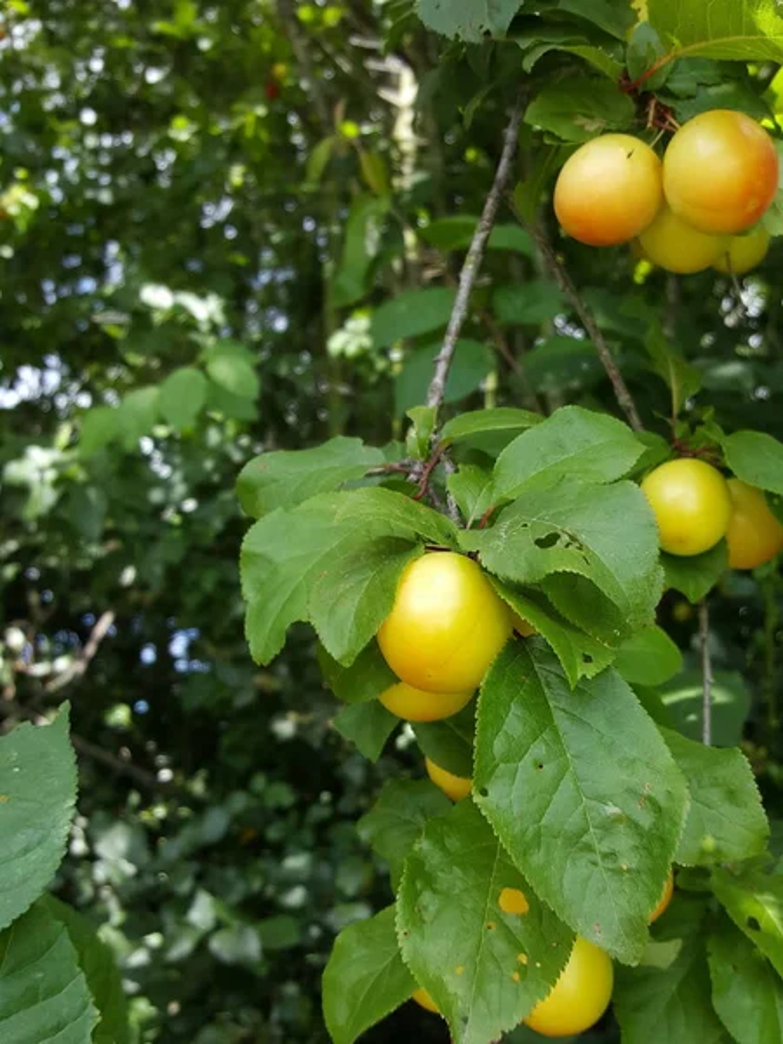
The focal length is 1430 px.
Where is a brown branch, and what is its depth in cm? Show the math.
Position in the image: (475, 260)
Edges: (430, 406), (521, 100)
Apparent span = √((521 - 430)² + (406 - 100)²) = 319 px
Real span ≈ 7.8 cm
Distance = focal length × real span / apparent span = 1430 × 7.8 / 319 = 35.0 cm
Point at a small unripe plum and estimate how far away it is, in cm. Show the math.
Position in the image: (609, 190)
Edges: (573, 235), (644, 143)
Apparent span = √((644 - 573)² + (235 - 143)²) = 116 px
Real span ≈ 2.8 cm
Distance = focal length × real span / apparent span = 1430 × 2.8 / 116 = 34.5 cm
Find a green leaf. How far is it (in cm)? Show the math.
Position in the image: (578, 792)
Edges: (515, 642), (641, 952)
Apparent span = √((641 - 515)² + (952 - 642)²) = 335 px
Real span ≈ 6.3 cm
Distance = focal length × real span / apparent span = 1430 × 6.3 / 335 = 26.9 cm
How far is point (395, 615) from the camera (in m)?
0.28
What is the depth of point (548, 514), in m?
0.28
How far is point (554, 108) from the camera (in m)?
0.35
